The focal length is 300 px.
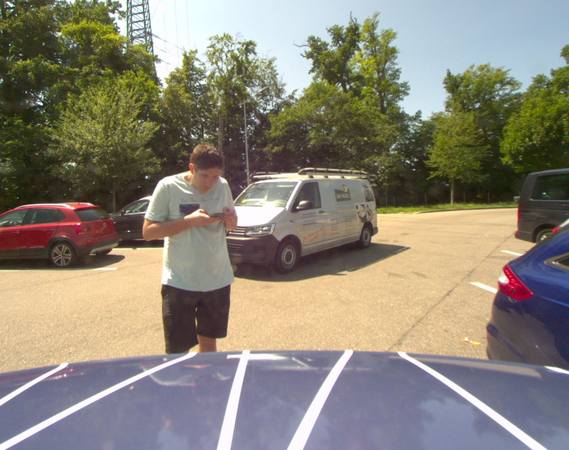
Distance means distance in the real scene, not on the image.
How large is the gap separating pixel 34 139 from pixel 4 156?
128 inches

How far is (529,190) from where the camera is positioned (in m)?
7.67

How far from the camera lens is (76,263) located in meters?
6.37

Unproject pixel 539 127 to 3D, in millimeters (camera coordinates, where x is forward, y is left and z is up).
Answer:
(26425, -20061, 7895)

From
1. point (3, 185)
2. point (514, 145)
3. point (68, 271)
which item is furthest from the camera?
point (514, 145)

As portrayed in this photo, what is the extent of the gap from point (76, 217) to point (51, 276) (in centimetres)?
140

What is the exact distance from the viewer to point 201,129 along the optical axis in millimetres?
27240

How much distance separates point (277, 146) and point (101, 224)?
21063 mm

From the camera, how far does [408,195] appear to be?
37144 millimetres

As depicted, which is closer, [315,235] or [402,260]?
[315,235]

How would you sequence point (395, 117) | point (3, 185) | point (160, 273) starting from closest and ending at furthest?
point (160, 273) < point (3, 185) < point (395, 117)

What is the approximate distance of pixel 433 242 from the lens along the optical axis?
34.5ft

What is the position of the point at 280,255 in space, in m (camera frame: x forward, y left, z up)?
(5.77, 0.12, -0.55)

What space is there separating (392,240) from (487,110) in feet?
135

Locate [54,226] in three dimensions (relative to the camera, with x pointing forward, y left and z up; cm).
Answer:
(629, 521, -5)

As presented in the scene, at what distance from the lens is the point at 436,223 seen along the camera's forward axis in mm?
16010

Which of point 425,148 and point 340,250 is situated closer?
point 340,250

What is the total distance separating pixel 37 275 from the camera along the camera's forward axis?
21.0 feet

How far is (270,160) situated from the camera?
26.1 meters

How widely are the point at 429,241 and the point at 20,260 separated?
1151cm

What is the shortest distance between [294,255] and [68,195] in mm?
20181

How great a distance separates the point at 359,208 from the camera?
8.25 metres
